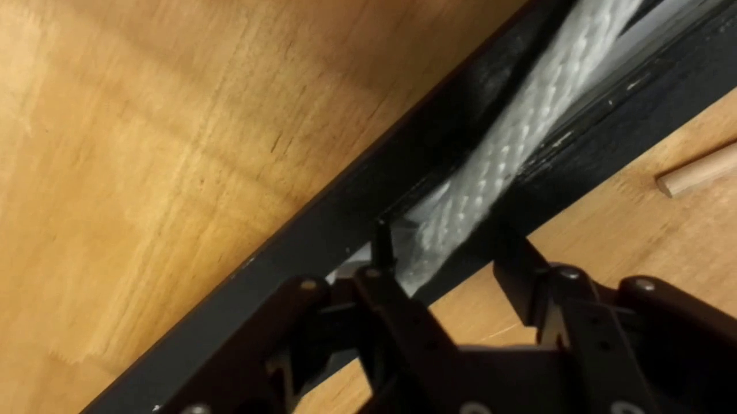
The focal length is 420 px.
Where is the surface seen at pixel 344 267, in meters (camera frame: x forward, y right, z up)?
(0.179, -0.011, -0.025)

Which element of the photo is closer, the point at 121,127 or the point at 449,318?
the point at 121,127

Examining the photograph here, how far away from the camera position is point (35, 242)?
0.834ft

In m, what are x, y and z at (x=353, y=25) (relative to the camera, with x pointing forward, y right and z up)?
(0.197, -0.008, 0.086)

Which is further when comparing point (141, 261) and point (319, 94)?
point (141, 261)

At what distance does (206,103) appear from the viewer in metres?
0.216

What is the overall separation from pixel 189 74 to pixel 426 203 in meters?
0.137

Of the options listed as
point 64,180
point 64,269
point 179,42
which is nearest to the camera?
point 179,42

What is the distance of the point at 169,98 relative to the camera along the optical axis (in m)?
0.215

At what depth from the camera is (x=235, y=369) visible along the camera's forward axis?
0.284 feet

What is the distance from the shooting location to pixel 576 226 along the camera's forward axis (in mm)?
227

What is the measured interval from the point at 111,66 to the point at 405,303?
19.9 cm

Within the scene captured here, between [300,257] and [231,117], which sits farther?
[231,117]

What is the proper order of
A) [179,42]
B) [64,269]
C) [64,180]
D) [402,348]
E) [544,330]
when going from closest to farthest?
[402,348]
[544,330]
[179,42]
[64,180]
[64,269]

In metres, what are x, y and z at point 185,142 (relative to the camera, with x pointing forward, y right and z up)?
(0.224, -0.098, 0.035)

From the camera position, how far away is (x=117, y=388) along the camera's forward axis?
0.704 ft

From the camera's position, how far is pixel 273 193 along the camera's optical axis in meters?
0.232

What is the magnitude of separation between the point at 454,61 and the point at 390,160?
0.234ft

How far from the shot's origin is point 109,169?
233mm

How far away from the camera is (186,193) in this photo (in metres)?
0.235

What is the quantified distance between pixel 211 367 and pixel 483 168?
10.7 cm
